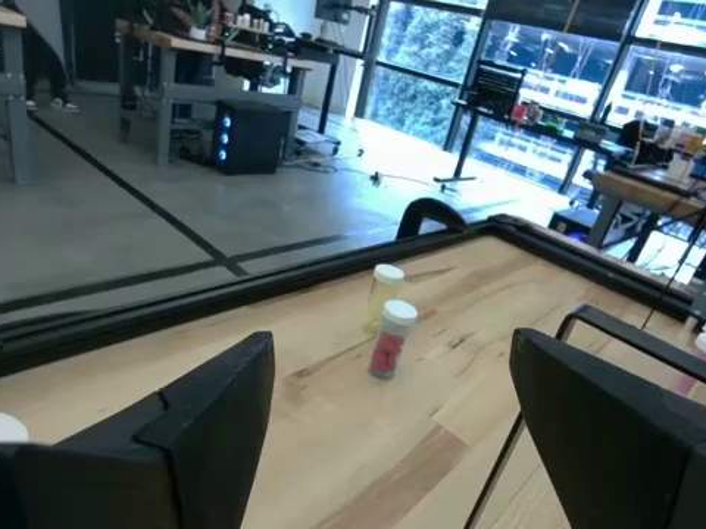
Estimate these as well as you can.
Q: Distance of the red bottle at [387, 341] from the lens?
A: 0.38m.
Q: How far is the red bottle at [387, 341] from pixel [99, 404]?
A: 0.21m.
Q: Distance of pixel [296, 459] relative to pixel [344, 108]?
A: 4.99m.
